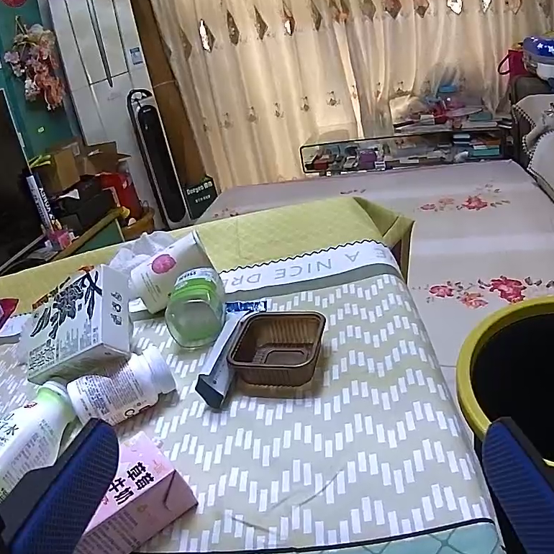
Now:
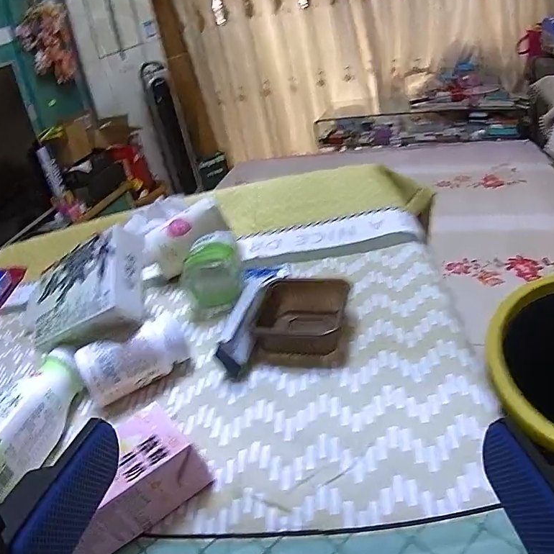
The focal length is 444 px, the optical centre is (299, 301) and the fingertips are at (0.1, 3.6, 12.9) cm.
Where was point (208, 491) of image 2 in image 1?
[191, 513]
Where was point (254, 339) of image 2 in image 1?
[233, 372]
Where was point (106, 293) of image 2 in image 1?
[94, 329]
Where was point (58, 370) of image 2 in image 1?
[51, 401]
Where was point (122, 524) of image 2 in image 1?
[113, 544]
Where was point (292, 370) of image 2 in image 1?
[269, 400]
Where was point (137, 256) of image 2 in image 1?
[123, 293]
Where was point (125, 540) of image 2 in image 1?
out of view
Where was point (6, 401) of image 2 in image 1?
[3, 429]
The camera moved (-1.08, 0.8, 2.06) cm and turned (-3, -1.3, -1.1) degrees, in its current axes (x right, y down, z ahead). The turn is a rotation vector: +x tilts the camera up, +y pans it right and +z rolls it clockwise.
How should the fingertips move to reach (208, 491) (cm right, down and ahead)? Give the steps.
Same point in image 1: (191, 513)
Lens distortion: too large to triangulate
Depth ≈ 23.6 cm
Right of the camera ≈ -5.3 cm
Down from the camera ≈ 11.0 cm
Offset = (right, down, depth) - fingertips = (-5.3, 11.0, 23.6) - (0.1, 3.6, 12.9) = (-5.4, 7.4, 10.7) cm
Would the fingertips close on that exact spot? no
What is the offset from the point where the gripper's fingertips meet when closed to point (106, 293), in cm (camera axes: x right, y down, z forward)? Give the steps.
Same point in image 1: (94, 329)
Lens distortion: too large to triangulate
Depth ≈ 29.1 cm
Right of the camera ≈ -13.6 cm
Down from the camera ≈ -0.6 cm
Offset = (right, down, depth) - fingertips = (-13.6, -0.6, 29.1) - (0.1, 3.6, 12.9) = (-13.7, -4.2, 16.2) cm
Would the fingertips close on that exact spot? no
